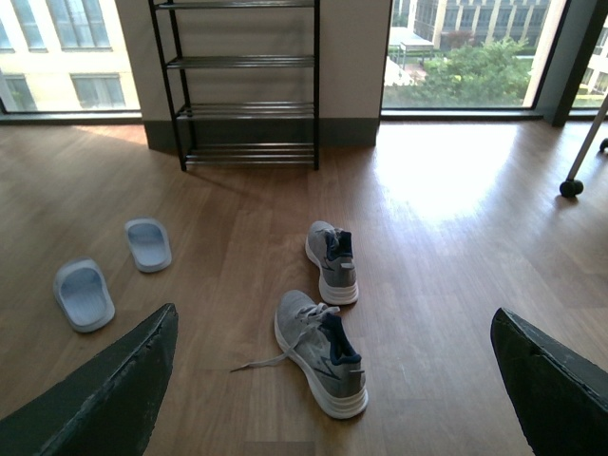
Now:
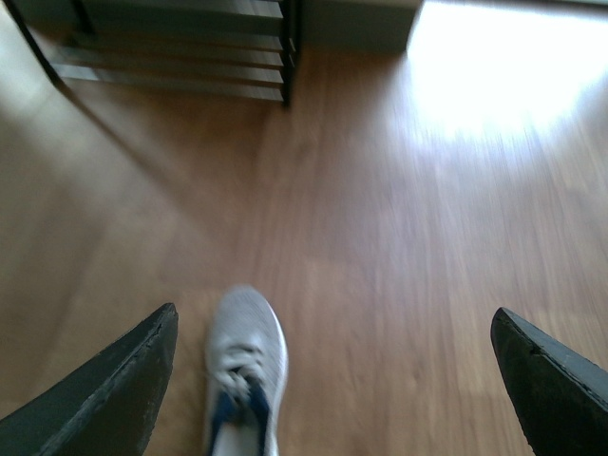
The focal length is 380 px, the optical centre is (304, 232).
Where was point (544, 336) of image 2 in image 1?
on the gripper
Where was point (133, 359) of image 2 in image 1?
on the gripper
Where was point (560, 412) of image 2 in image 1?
on the gripper
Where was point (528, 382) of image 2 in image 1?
on the gripper
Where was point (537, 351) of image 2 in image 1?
on the gripper
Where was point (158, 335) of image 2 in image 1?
on the gripper
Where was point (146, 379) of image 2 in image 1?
on the gripper
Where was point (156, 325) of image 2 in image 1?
on the gripper
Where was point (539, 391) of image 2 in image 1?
on the gripper
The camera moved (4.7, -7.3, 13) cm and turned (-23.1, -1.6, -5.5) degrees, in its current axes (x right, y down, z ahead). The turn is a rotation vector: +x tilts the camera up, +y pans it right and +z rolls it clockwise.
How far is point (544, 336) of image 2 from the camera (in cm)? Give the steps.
In image 1: it moves with the camera, so can't triangulate
Estimated depth: about 8.4 cm
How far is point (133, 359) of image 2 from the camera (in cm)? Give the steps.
In image 1: it moves with the camera, so can't triangulate
Estimated depth: about 7.6 cm
